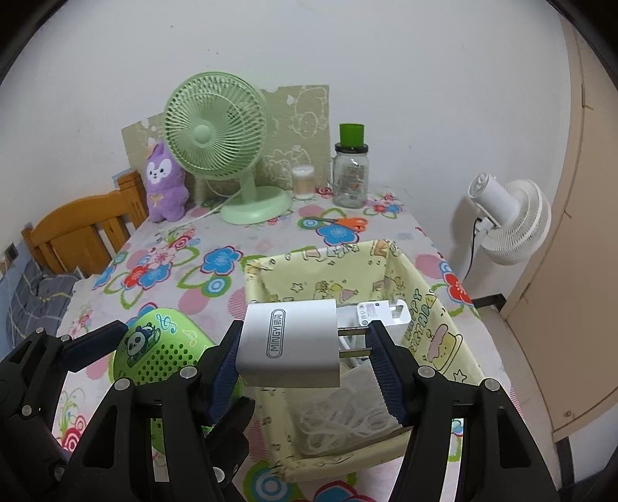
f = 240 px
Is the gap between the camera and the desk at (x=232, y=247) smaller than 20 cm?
No.
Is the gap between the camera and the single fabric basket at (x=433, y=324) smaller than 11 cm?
No.
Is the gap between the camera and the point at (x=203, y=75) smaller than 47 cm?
Yes.
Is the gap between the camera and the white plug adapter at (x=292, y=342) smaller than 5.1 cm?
No.
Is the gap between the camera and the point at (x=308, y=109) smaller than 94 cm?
Yes.
